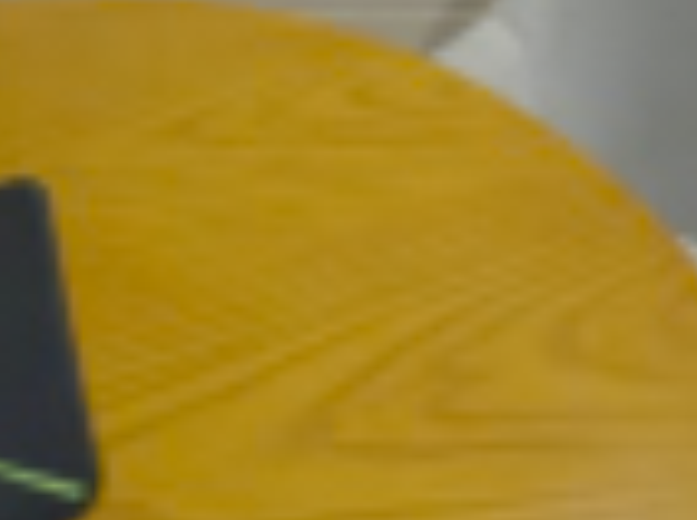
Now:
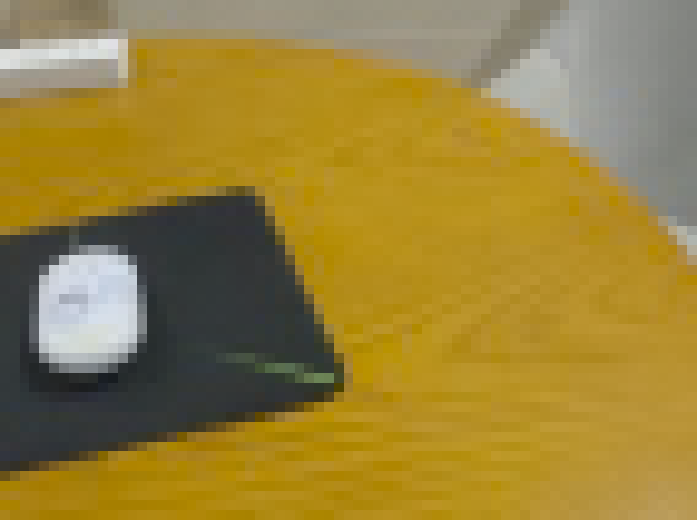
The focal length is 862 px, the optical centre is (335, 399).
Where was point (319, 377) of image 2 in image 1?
[61, 487]
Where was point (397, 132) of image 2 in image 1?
[267, 93]
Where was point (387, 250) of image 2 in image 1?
[216, 260]
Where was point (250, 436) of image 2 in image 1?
out of view
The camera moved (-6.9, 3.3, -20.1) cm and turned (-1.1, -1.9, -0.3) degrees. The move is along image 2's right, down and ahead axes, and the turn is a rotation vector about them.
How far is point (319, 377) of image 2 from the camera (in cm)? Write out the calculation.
In image 1: (61, 487)
Lens distortion: too large to triangulate
Depth by eye ≈ 45.8 cm
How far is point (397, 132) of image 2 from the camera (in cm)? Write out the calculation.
In image 1: (267, 93)
Lens distortion: too large to triangulate
Depth by eye ≈ 64.4 cm
